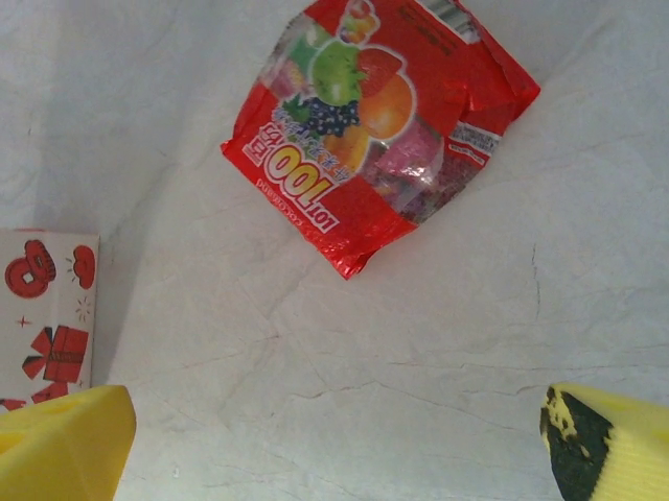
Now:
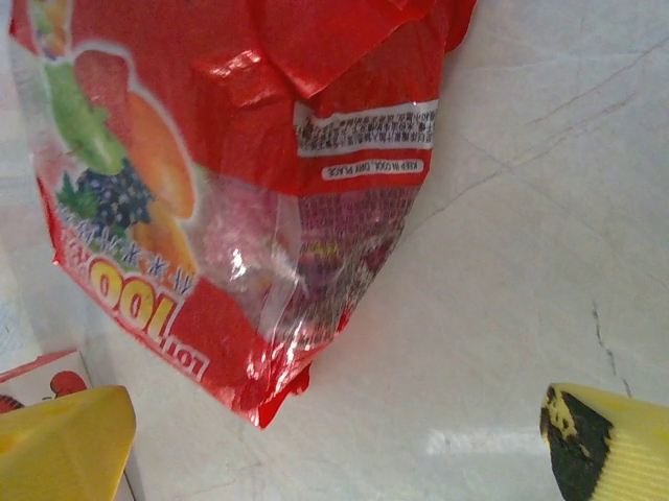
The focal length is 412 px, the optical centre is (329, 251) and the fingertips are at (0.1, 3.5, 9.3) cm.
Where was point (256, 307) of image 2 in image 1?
[395, 194]
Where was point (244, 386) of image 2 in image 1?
[355, 240]
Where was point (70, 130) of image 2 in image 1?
[319, 74]
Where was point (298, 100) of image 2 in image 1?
[464, 110]
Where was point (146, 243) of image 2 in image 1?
[330, 147]
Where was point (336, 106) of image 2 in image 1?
[469, 120]
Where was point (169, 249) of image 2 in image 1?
[344, 155]
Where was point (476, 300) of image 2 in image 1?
[481, 235]
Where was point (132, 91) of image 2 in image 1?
[398, 74]
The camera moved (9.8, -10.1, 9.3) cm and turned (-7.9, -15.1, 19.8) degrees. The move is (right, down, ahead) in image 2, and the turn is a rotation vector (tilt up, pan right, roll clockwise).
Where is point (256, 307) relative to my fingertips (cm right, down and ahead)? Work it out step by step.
Same point in image 1: (395, 194)
Lens distortion: small
Without the rotation = (395, 194) rotated by (7.9, 15.1, -19.8) degrees = (479, 87)
Disparity in x = 479 - 256 = 223 px
Pixels from centre = 479 - 329 = 150 px
Depth = (focal length * move right - pixels from centre * move ahead) / disparity = (412 * 9.8 - 150 * 9.3) / 223 = (4037.6 - 1395) / 223 = 2642.6 / 223 = 11.9 cm
Right of the camera = (x - centre x) * depth / focal length = (256 - 329) * 11.9 / 412 = -2.1 cm
Down from the camera = (y - centre y) * depth / focal length = (307 - 251) * 11.9 / 412 = 1.6 cm
From the fingertips = (right, down, depth) - fingertips = (-2.1, 1.6, 11.9) - (0.1, 3.5, 9.3) = (-2.2, -1.9, 2.6) cm
Between the fingers? no
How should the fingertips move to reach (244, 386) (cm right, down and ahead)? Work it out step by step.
Same point in image 1: (355, 240)
Lens distortion: small
Without the rotation = (355, 240) rotated by (7.9, 15.1, -19.8) degrees = (452, 153)
Disparity in y = 153 - 386 = -233 px
Pixels from centre = 153 - 251 = -98 px
Depth = (focal length * move down - pixels from centre * move ahead) / disparity = (412 * (-10.1) - (-98) * 9.3) / (-233) = (-4161.2 - (-911.4)) / (-233) = -3249.8 / (-233) = 13.9 cm
Right of the camera = (x - centre x) * depth / focal length = (244 - 329) * 13.9 / 412 = -2.9 cm
Down from the camera = (y - centre y) * depth / focal length = (386 - 251) * 13.9 / 412 = 4.6 cm
From the fingertips = (right, down, depth) - fingertips = (-2.9, 4.6, 13.9) - (0.1, 3.5, 9.3) = (-3.0, 1.1, 4.6) cm
Between the fingers? no
